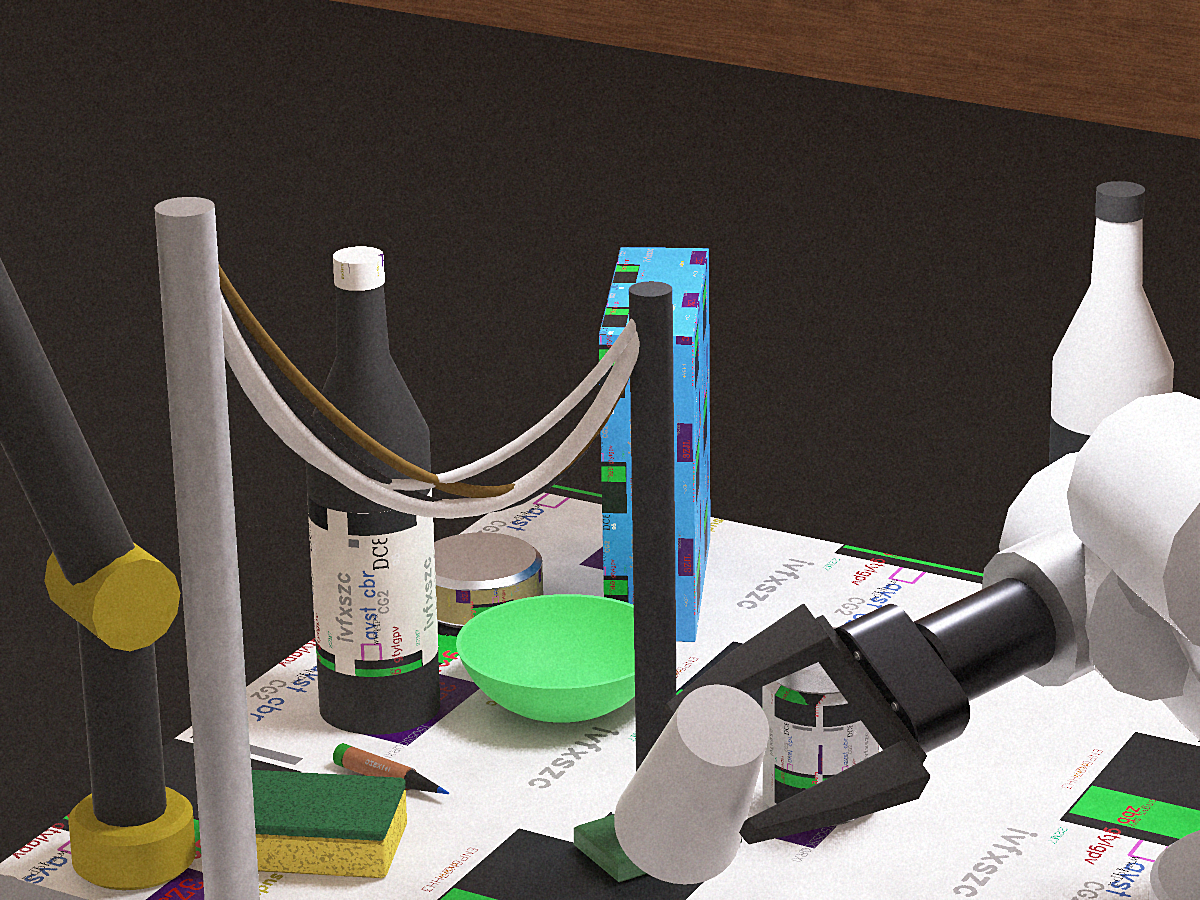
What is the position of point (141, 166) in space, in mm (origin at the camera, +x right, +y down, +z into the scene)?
(-771, -477, 5772)

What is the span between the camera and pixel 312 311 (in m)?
5.124

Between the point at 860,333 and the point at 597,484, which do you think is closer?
the point at 597,484

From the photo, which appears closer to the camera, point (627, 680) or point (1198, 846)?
point (1198, 846)

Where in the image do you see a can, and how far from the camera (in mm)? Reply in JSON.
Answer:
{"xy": [483, 574], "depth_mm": 2251}

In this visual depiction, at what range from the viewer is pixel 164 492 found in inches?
177.75

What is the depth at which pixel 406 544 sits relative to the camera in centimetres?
208.0

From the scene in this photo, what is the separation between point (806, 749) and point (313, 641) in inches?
15.98

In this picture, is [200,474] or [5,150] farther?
[5,150]

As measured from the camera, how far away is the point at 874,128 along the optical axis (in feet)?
19.330

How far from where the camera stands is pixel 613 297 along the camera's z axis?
7.258ft

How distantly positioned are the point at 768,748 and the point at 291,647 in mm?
2135

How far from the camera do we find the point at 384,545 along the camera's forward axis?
2.073m

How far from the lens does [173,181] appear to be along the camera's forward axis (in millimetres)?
5696

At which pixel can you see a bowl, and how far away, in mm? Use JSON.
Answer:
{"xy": [553, 655], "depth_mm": 2195}

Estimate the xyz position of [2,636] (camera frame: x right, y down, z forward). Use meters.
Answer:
(-0.718, 0.224, 4.127)

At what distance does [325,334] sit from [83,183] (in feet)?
2.776

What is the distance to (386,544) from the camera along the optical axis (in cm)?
207.3

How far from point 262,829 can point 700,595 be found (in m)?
0.428
